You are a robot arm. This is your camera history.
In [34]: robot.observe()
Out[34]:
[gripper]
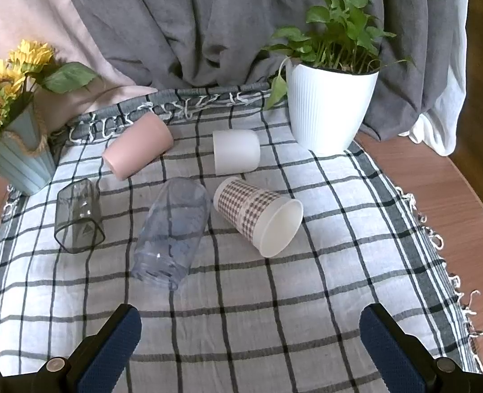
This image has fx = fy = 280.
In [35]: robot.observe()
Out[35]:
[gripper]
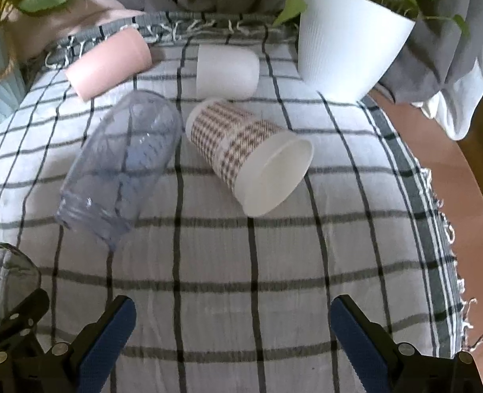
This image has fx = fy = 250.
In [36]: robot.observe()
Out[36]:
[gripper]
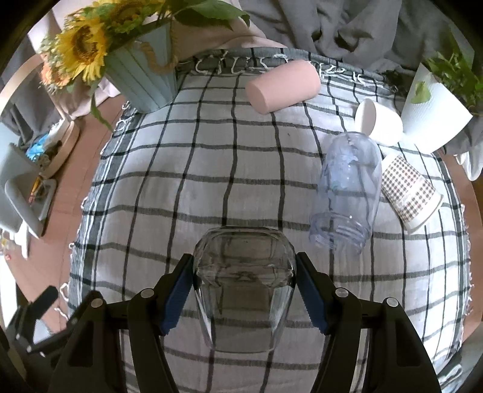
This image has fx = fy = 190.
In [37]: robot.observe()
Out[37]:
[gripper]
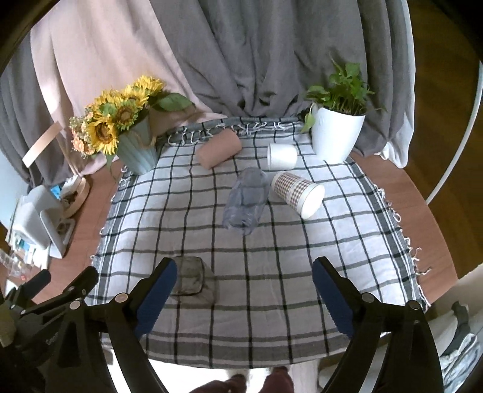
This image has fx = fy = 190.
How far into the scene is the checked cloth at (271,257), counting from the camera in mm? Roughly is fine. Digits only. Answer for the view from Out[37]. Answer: 316
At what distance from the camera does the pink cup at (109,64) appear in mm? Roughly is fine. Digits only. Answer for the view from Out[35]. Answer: 244
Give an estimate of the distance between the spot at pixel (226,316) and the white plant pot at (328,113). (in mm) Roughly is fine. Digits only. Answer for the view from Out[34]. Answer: 303
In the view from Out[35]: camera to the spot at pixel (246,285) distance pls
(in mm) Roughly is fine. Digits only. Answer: 175
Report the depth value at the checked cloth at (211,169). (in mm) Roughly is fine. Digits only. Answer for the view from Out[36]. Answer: 231
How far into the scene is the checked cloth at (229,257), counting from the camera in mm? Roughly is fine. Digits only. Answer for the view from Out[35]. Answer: 185
